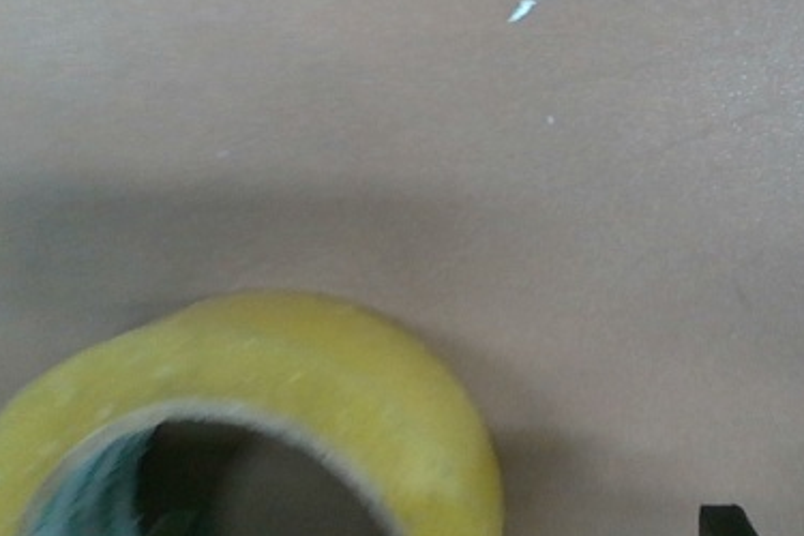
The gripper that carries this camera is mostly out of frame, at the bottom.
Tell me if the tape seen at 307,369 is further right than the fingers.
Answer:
Nope.
